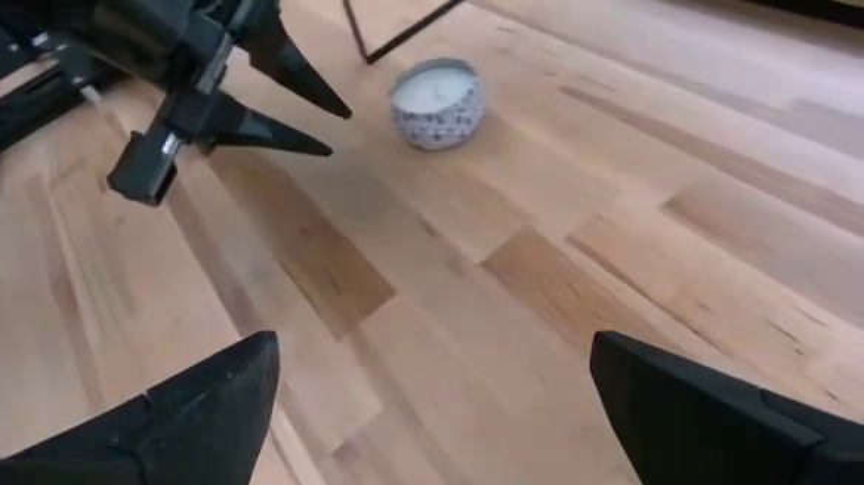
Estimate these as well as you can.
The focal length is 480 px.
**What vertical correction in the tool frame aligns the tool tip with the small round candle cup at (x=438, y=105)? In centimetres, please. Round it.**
4 up

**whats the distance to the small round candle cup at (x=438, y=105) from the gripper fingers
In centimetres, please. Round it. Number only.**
23

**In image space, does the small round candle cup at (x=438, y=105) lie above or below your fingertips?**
above

